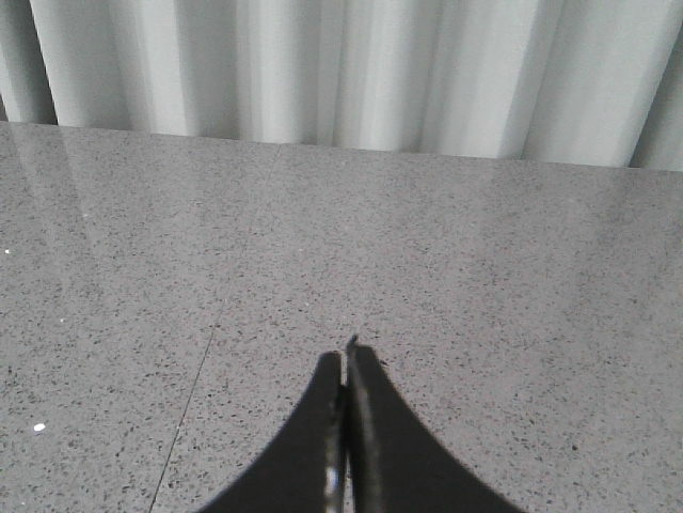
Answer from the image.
Tell me the distance from the viewpoint to the spot at pixel (672, 52). Report lengths in m. 0.625 metres.
Tell me the distance from the viewpoint to the spot at pixel (34, 360). Report lengths in m. 0.350 metres.
Tell me the distance from the viewpoint to the spot at pixel (384, 379). Report lengths in m. 0.097 metres.
